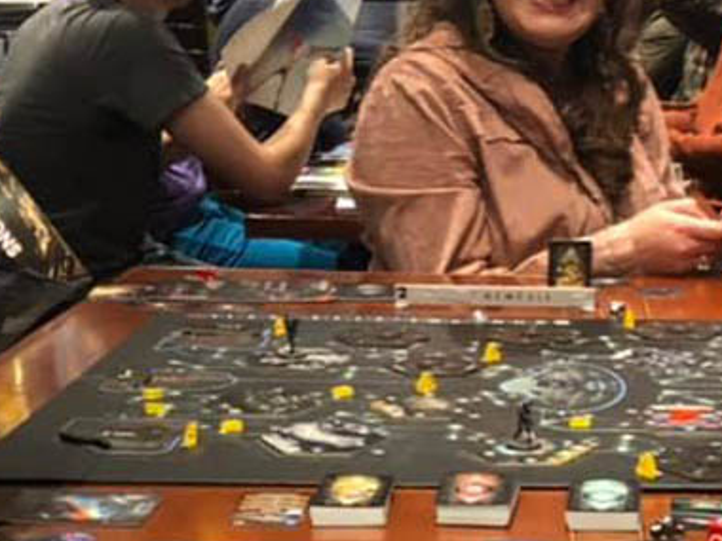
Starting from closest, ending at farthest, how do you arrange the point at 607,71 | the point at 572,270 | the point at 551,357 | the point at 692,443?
the point at 692,443 < the point at 551,357 < the point at 572,270 < the point at 607,71

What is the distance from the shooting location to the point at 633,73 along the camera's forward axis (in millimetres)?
2229

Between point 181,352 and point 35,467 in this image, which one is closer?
point 35,467

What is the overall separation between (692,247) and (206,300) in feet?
2.38

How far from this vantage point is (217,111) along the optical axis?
8.11 feet

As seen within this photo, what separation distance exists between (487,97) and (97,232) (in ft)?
2.90

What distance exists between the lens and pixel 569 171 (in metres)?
2.09

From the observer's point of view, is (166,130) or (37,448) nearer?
(37,448)

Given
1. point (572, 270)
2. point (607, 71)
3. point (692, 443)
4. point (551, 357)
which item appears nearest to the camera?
point (692, 443)

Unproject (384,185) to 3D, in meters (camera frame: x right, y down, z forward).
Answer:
(0.04, -0.14, 2.05)

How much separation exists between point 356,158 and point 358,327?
57cm

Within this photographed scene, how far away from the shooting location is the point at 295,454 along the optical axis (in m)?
1.13

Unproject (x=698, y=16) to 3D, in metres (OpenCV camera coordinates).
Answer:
(1.07, -0.81, 3.82)

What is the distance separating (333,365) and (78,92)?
1.23 m

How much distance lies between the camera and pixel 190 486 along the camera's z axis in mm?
1082

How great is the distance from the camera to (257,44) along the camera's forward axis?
112 inches

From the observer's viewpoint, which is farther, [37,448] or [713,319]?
[713,319]

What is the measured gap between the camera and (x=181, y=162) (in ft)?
10.9

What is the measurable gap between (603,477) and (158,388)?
1.71 ft

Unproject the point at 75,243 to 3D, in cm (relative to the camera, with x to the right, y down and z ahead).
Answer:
(-54, -5, 246)

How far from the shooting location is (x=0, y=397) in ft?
4.56

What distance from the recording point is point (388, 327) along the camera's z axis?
1568mm

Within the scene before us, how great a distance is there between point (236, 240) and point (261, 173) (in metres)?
0.66
